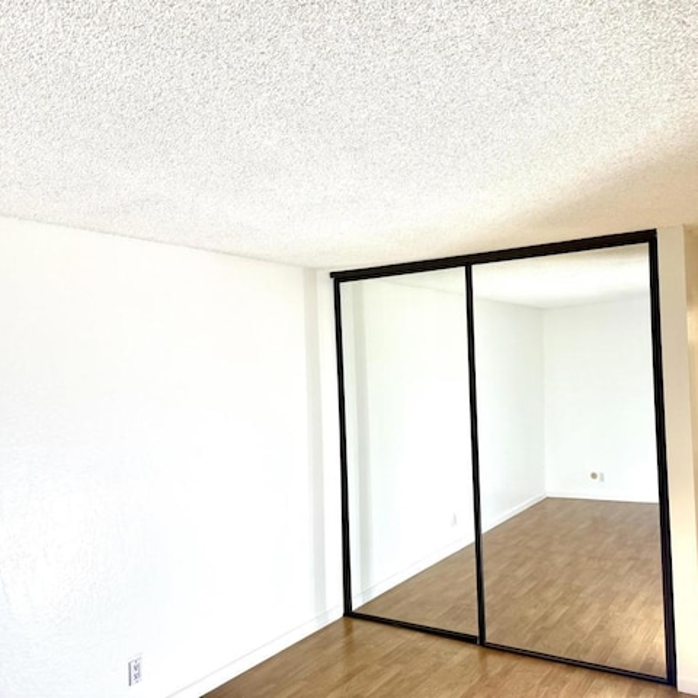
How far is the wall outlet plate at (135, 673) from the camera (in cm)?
290.8
